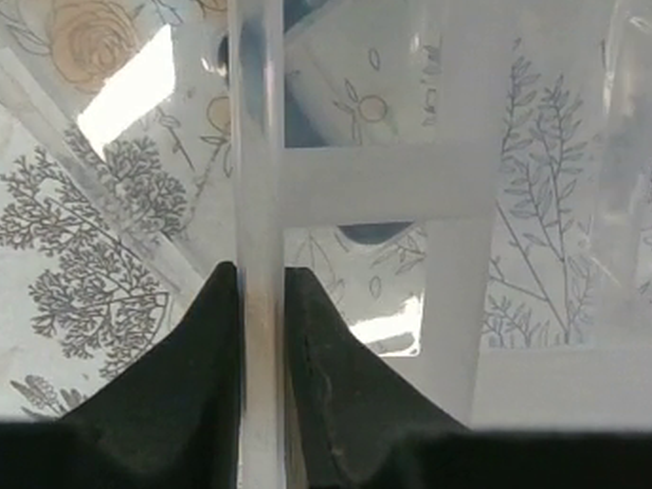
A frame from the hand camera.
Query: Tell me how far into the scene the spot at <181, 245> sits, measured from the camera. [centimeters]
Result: approximately 25.2 centimeters
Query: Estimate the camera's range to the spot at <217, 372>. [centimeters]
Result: approximately 9.4 centimeters
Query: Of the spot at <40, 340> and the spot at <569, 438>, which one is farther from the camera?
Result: the spot at <40, 340>
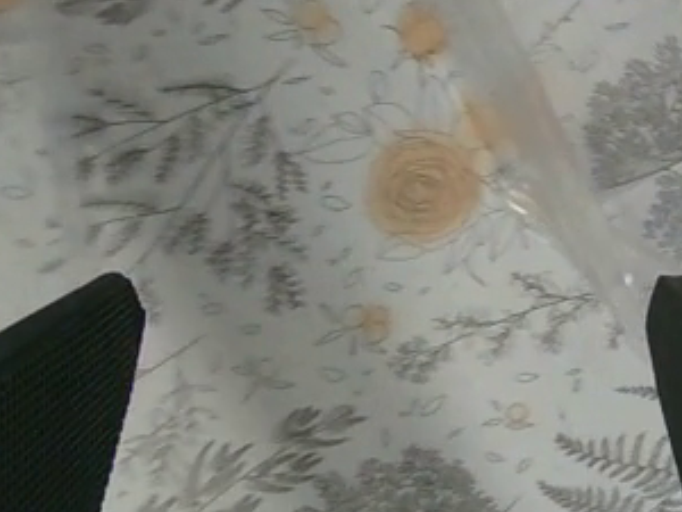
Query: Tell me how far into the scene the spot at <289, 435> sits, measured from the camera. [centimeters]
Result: approximately 36.5 centimeters
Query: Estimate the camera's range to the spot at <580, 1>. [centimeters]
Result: approximately 32.9 centimeters
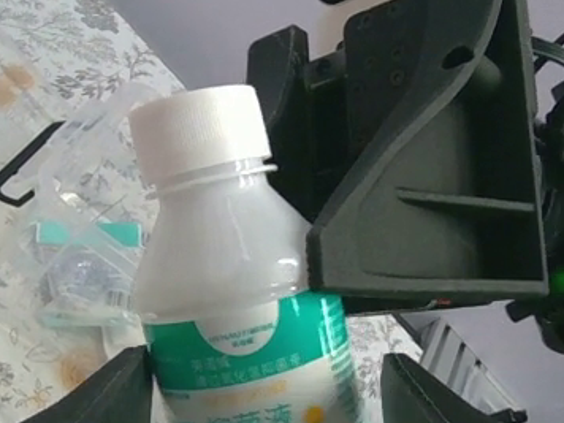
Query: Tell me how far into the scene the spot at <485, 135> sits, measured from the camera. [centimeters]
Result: approximately 19.4 centimeters
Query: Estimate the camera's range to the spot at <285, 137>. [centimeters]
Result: approximately 22.2 centimeters
